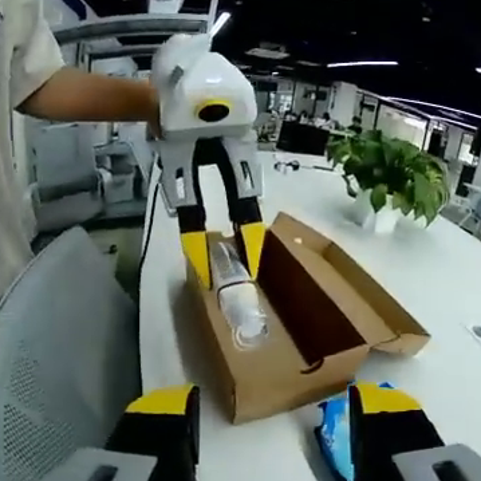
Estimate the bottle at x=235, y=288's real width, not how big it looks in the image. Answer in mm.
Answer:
Around 27 millimeters
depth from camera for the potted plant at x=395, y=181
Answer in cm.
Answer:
Around 67.3 centimeters
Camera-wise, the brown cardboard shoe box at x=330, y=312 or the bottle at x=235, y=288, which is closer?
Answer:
The bottle
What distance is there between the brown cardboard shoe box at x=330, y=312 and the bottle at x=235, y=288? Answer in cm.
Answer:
Around 18.9 centimeters
